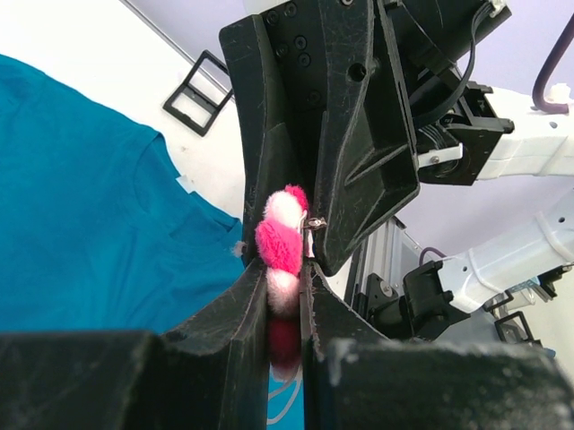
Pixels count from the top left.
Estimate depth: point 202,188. About 52.0 centimeters
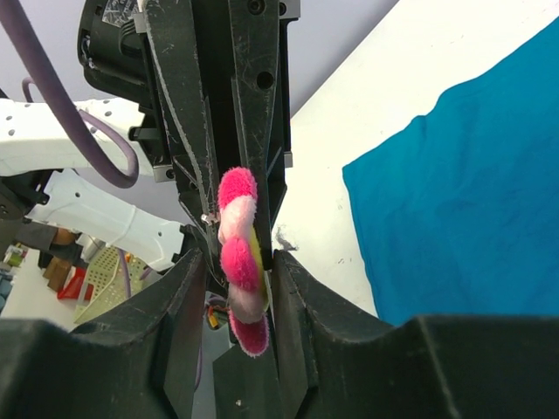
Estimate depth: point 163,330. About 6.9 centimeters
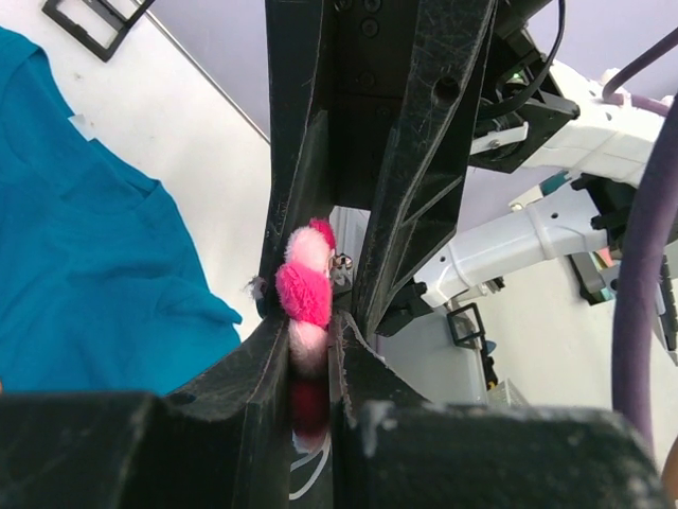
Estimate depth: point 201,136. About 55.9 centimeters
